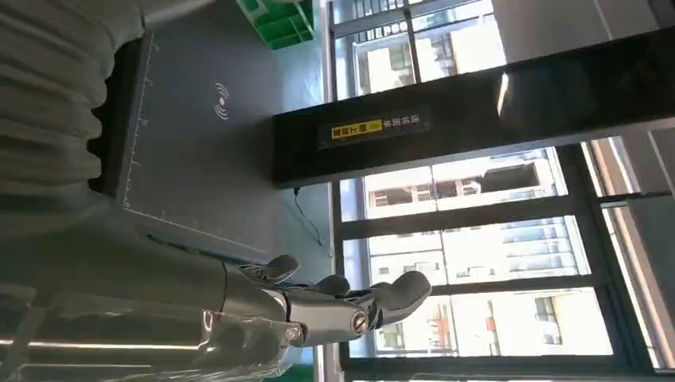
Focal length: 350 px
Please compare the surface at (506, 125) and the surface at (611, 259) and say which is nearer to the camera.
the surface at (506, 125)
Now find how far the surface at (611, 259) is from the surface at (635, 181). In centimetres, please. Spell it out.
fifty-six centimetres
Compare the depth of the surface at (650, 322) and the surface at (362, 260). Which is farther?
the surface at (362, 260)
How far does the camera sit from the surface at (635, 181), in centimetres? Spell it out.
two hundred thirty centimetres
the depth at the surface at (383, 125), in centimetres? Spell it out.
sixty centimetres
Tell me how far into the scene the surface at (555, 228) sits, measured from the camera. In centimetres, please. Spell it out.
two hundred sixty-four centimetres
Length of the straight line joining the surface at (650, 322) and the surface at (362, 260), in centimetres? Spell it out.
two hundred sixteen centimetres
